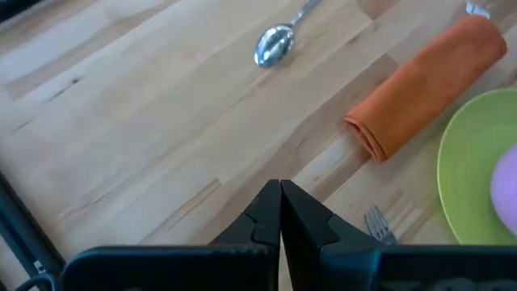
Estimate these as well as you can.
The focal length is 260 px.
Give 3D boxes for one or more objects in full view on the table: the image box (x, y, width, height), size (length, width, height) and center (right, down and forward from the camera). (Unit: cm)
orange cloth napkin: [344, 15, 163, 147], [24.6, 7.5, 2.9], [21.4, -7.7, 33.2] cm

